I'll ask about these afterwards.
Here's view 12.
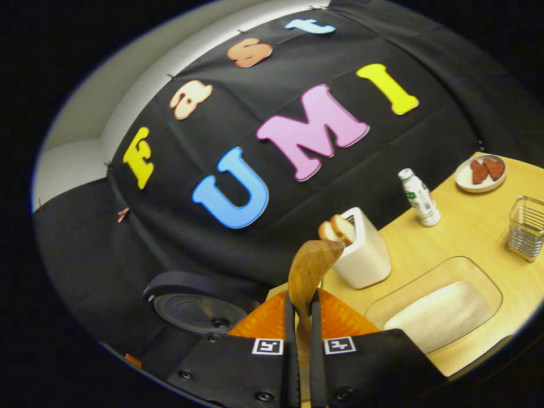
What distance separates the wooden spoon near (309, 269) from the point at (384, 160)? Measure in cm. 70.7
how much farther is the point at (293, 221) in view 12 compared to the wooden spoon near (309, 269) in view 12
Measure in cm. 64.8
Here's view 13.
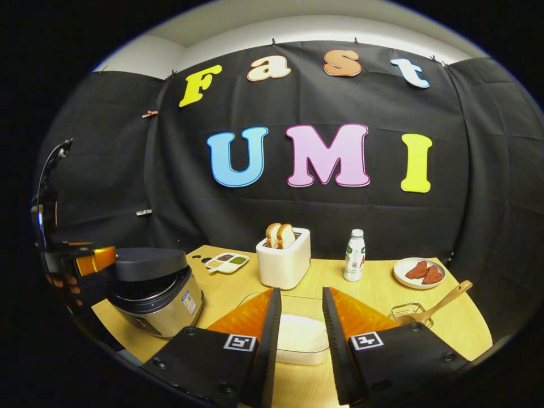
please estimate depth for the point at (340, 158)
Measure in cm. 73.6
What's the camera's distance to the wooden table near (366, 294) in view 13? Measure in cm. 44.4
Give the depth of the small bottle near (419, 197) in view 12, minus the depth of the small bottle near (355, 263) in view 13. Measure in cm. -14.5
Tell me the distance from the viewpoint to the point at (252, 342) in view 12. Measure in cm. 6.1
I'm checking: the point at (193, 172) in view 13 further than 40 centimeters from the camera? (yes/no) yes
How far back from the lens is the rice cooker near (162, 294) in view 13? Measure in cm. 28.1
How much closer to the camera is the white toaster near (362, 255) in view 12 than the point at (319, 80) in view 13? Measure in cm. 31.6
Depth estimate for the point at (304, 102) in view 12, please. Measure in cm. 62.1
